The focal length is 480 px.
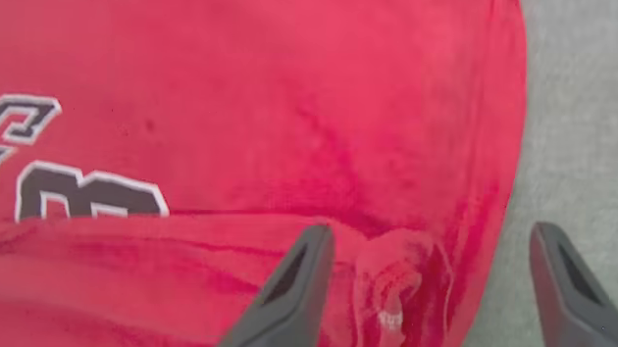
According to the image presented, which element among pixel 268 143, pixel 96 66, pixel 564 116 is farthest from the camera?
pixel 96 66

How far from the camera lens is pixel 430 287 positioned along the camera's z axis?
0.495ft

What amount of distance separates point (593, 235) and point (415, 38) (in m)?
0.101

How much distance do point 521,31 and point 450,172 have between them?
0.218 feet

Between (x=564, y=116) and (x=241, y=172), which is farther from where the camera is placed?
(x=241, y=172)

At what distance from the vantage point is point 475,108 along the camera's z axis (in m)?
0.174

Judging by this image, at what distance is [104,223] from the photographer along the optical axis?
220mm

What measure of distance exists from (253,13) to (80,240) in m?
0.120

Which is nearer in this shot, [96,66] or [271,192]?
[271,192]

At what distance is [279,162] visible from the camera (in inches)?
8.01

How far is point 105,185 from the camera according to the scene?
0.233m

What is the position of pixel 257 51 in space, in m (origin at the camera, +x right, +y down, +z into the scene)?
(-0.022, -0.054, 0.222)

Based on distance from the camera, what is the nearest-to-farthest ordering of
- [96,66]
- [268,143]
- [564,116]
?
[564,116]
[268,143]
[96,66]

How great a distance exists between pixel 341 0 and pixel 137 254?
0.435ft

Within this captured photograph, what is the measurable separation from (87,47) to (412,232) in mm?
196

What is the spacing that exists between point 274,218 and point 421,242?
0.058m

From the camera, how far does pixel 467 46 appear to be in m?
0.179

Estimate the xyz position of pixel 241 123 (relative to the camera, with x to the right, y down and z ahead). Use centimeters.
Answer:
(-2.7, -2.1, 21.6)

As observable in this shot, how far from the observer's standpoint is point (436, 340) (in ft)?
0.492

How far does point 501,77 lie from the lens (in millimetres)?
176

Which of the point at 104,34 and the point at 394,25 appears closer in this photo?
the point at 394,25

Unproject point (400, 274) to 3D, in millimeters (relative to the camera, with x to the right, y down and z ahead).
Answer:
(28, 31, 148)

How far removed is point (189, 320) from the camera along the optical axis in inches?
7.31
